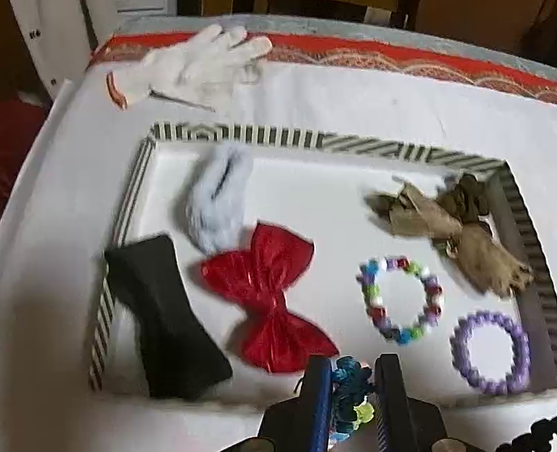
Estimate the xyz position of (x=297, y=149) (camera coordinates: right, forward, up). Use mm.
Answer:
(15, 368, 67)

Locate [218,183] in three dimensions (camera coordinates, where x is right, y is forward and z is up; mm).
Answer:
(-43, 304, 30)

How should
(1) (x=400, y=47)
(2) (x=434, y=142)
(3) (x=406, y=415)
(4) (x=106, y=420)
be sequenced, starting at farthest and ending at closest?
(1) (x=400, y=47) > (2) (x=434, y=142) > (4) (x=106, y=420) > (3) (x=406, y=415)

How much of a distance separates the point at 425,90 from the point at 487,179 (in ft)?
0.522

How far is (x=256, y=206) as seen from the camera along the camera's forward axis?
34.9 centimetres

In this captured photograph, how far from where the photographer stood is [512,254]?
0.333 metres

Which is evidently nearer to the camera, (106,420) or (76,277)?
(106,420)

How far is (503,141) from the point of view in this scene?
44.1 cm

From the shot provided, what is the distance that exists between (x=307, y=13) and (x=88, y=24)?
52.0cm

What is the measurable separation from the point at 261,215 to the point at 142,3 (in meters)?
0.887

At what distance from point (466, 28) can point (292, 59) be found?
621 mm

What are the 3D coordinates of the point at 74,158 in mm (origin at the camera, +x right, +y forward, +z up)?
(-196, 371, 66)

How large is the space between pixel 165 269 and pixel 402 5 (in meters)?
0.881

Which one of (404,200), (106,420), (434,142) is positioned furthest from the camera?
(434,142)

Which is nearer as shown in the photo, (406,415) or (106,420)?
(406,415)

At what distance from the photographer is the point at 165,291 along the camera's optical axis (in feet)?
0.854

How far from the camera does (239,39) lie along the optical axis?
19.01 inches

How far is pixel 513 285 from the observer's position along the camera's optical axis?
31.3cm

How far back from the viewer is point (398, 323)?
0.975ft

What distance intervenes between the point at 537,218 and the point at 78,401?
437 mm

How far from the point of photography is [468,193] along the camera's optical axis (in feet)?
1.150

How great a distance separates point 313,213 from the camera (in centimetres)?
34.9

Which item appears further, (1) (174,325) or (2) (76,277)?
(2) (76,277)
